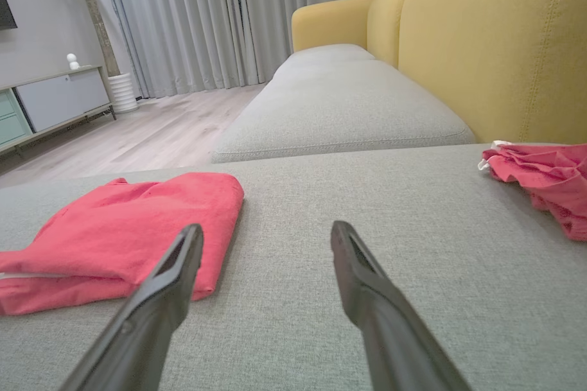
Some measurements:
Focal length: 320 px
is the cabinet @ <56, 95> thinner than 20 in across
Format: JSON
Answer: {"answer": true}
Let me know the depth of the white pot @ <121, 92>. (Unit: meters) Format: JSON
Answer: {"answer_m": 3.178}
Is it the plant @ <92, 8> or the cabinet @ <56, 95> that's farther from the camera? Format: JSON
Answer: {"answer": "plant"}
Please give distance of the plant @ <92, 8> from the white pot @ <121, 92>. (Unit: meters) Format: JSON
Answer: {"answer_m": 0.791}
